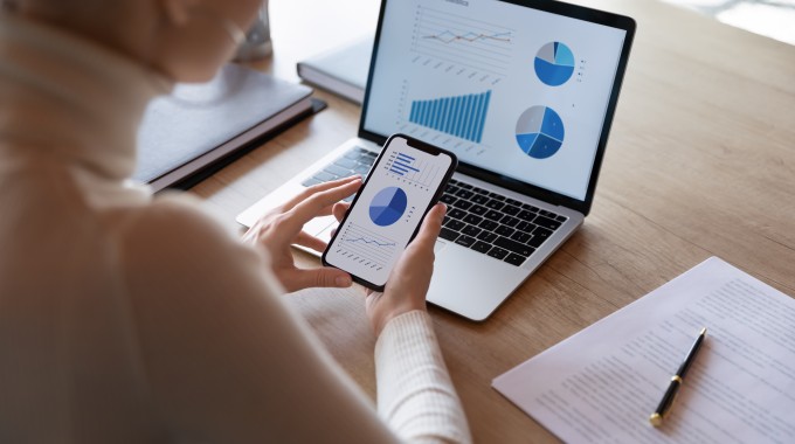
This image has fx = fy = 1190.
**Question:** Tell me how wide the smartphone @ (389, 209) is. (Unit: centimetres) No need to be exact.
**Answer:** approximately 7 centimetres

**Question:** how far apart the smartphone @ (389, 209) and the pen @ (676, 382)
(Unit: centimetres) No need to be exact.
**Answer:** approximately 31 centimetres

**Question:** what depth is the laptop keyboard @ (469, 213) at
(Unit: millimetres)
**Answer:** approximately 1224 millimetres

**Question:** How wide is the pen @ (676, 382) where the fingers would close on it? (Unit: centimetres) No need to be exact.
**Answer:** approximately 1 centimetre

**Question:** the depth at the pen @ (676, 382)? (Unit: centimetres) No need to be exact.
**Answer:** approximately 102 centimetres

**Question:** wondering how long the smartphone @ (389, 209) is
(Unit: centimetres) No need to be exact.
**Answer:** approximately 15 centimetres

